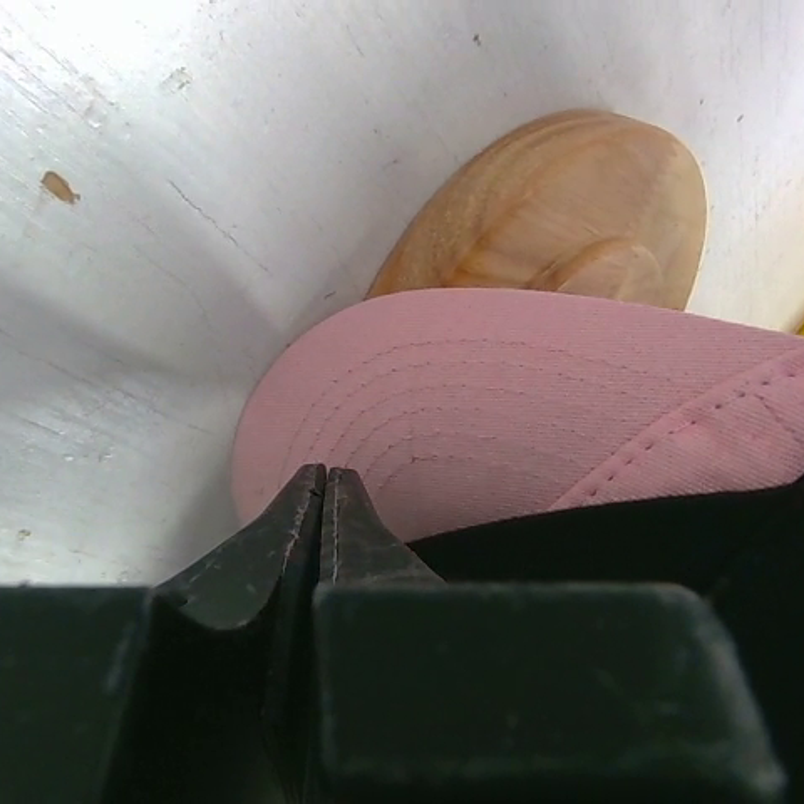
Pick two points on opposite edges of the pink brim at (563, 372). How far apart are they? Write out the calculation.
True span ~ 4.2 cm
Opposite edges: (561, 295), (568, 508)
Span in pixels = sqrt((568 - 561)**2 + (508 - 295)**2) = 213 px
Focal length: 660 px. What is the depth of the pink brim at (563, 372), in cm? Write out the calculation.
Depth = focal length * true span / span in pixels = 660 * 4.2 / 213 = 13.0 cm
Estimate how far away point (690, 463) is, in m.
0.106
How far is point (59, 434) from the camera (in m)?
0.145
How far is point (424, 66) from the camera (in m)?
0.150
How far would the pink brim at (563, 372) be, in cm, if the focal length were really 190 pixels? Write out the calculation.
Depth = focal length * true span / span in pixels = 190 * 4.2 / 213 = 3.7 cm
